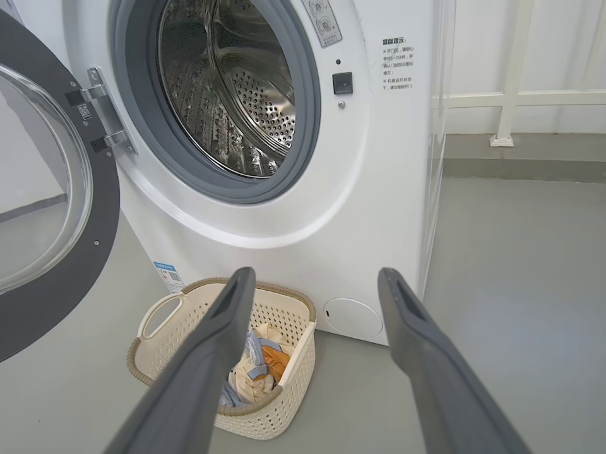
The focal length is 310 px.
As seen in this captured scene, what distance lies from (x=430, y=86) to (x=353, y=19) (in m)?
0.10

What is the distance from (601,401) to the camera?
42.4cm

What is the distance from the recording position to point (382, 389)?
501 mm

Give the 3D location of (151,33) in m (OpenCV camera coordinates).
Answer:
(-0.219, -0.279, 0.439)

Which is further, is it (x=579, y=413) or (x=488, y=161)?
(x=488, y=161)

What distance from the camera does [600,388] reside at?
1.433ft

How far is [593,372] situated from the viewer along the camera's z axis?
458 mm

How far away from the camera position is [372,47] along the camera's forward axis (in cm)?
28.8

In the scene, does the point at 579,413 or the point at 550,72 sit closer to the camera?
the point at 579,413

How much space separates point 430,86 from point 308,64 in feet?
0.43

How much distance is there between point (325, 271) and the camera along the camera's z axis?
48.9cm

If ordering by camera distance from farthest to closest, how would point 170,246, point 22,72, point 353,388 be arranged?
point 170,246
point 353,388
point 22,72

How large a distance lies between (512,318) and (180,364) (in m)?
0.66

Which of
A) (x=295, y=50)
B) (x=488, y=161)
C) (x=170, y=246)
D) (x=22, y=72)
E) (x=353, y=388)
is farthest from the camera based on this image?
(x=488, y=161)

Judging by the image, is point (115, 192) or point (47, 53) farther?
point (115, 192)

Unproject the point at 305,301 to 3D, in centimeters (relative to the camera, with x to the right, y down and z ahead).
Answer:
(0.4, 12.0, 50.5)

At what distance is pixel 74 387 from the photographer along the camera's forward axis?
60.6 centimetres

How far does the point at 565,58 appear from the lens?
83.2 centimetres

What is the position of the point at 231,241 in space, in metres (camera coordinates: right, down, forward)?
(-0.126, 0.025, 0.544)

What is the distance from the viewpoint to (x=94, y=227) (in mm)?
502

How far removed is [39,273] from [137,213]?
0.656ft

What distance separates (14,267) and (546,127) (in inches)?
55.58

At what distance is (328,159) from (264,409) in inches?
12.50
